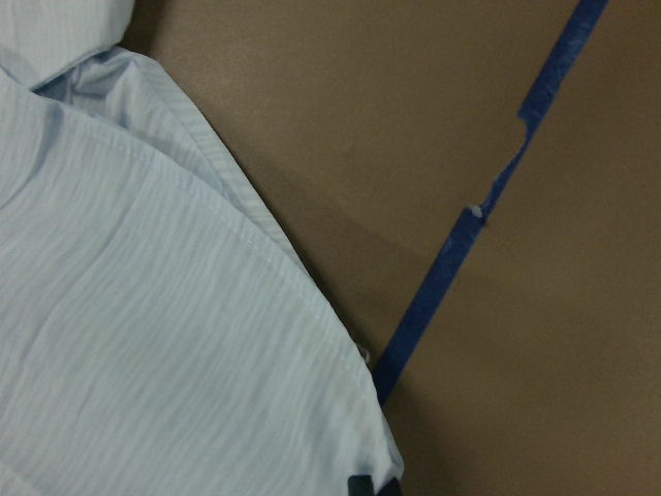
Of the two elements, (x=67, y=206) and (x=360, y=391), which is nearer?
(x=360, y=391)

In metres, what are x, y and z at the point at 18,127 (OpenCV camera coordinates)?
(-0.143, -0.054, 0.217)

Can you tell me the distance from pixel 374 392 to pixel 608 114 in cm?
14.1

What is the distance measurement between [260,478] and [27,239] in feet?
0.47

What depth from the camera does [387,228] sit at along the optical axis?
195 millimetres

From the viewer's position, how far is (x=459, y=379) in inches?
7.32

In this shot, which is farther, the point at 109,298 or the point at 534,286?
the point at 109,298

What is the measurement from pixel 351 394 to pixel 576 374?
3.36 inches

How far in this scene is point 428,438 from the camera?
7.31 inches

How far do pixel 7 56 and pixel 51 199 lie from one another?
0.07 m

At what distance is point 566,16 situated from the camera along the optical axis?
0.19 meters

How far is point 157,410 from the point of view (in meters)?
0.20

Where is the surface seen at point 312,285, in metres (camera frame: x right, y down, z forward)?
(-0.008, 0.016, 0.189)

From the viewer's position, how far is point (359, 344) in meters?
0.19

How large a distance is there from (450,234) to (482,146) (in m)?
0.04

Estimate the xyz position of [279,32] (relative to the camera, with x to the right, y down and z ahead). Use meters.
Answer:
(-0.023, -0.094, 0.210)

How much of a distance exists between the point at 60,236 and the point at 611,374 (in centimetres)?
23.2

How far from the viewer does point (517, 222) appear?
188mm

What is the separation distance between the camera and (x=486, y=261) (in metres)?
0.19

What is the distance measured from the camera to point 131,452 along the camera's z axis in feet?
0.65
